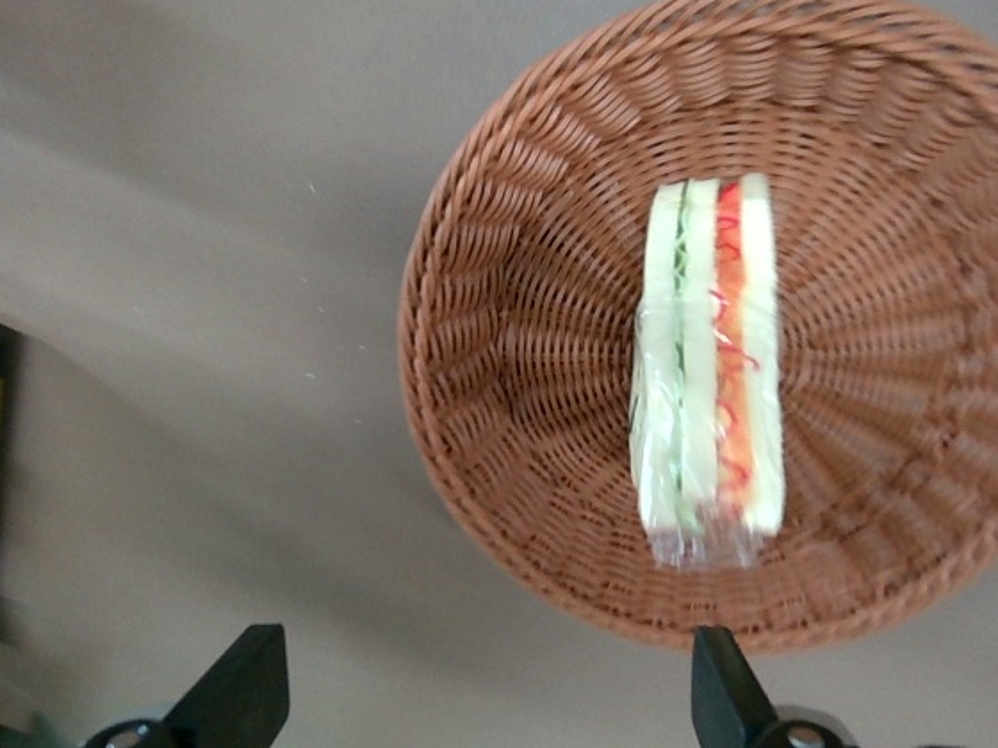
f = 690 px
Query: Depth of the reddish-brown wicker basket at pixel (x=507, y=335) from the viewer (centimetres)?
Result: ~34.9 cm.
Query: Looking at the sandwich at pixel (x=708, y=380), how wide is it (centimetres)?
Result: ~5.4 cm.
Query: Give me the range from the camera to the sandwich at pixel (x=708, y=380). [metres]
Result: ~0.255 m.
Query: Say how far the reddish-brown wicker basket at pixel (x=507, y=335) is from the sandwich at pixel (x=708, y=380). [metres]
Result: ~0.126 m.
